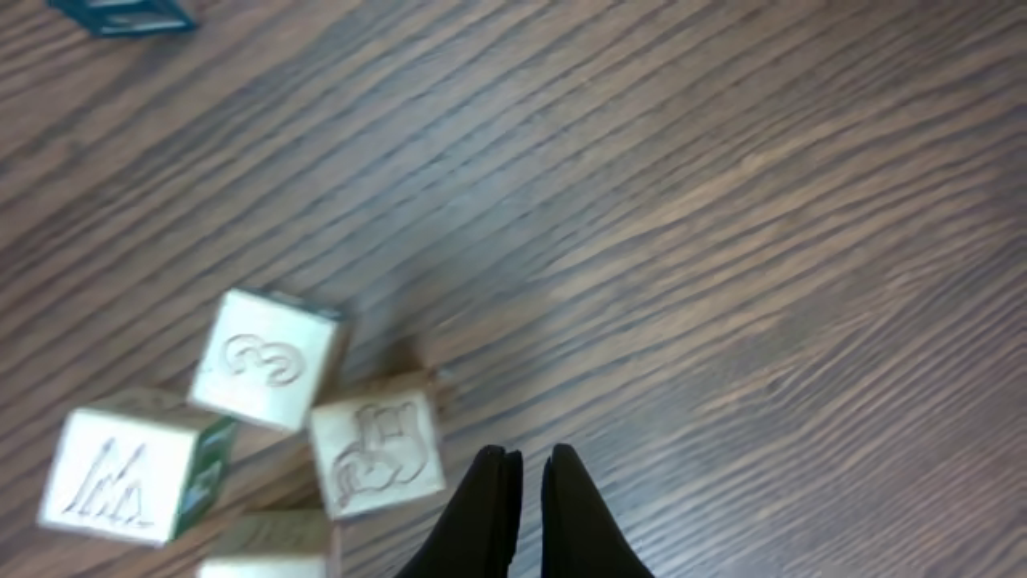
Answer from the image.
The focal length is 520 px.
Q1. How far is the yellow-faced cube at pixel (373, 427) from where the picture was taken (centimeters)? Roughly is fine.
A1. Seen from the camera, the yellow-faced cube at pixel (373, 427) lies at a depth of 14 centimeters.

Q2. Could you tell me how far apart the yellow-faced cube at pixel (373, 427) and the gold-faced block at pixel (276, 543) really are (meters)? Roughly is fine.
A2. A straight line from the yellow-faced cube at pixel (373, 427) to the gold-faced block at pixel (276, 543) would be 0.04 meters long.

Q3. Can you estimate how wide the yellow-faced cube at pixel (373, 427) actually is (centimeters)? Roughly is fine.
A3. Width-wise, the yellow-faced cube at pixel (373, 427) comes in at 3 centimeters.

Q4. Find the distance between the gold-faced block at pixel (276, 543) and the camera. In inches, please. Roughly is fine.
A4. The camera sees the gold-faced block at pixel (276, 543) at a depth of 5 inches.

